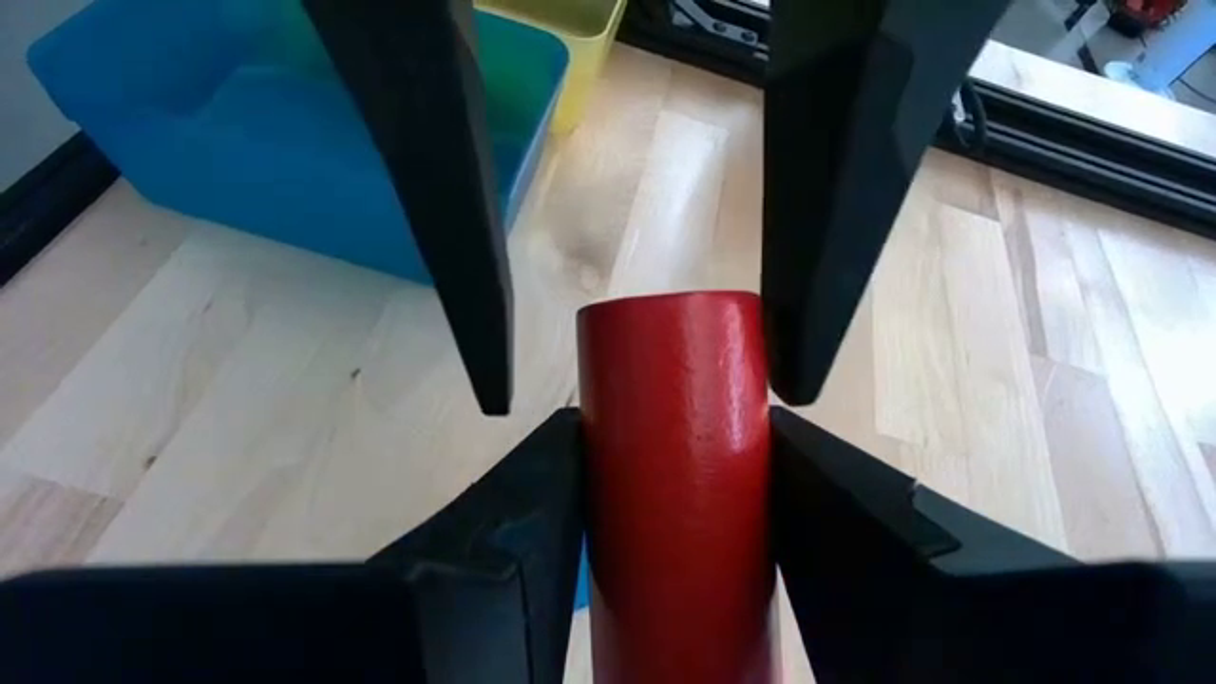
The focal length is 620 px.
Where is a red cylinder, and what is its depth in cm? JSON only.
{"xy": [673, 373], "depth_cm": 8.6}
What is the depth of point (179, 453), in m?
0.225
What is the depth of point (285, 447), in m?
0.234
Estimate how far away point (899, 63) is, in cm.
7.6
